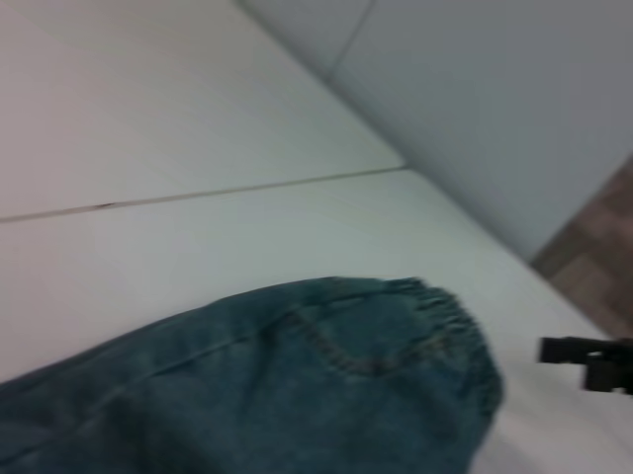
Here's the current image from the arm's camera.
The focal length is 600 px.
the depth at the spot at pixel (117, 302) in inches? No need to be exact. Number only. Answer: 14
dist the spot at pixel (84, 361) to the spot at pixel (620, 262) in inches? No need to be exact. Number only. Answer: 126
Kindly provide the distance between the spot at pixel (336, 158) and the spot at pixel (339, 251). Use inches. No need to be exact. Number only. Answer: 7
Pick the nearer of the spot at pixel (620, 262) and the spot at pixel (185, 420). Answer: spot at pixel (185, 420)
